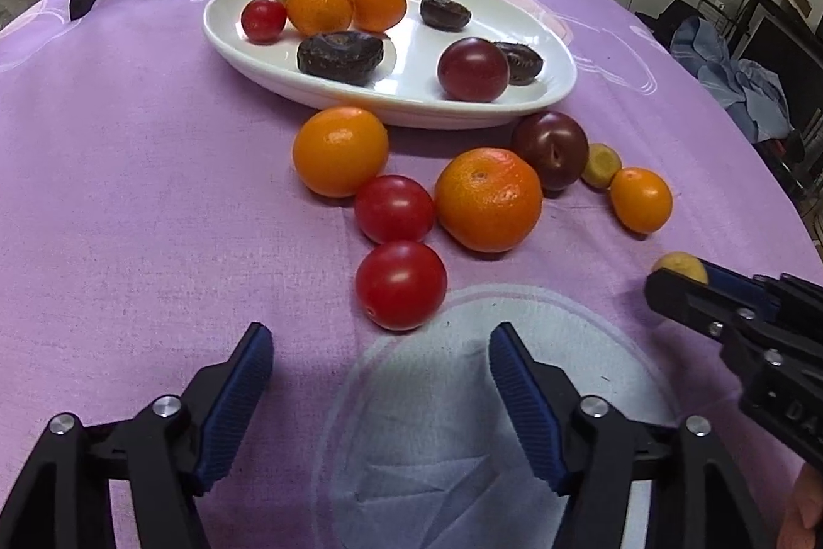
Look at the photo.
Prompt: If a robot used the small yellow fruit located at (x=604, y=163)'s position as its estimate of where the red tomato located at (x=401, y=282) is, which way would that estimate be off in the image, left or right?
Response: Right

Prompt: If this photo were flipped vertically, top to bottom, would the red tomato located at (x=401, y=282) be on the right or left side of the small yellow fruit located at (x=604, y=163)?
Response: Left

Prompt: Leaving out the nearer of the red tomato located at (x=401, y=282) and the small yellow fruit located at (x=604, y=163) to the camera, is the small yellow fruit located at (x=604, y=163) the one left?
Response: Yes

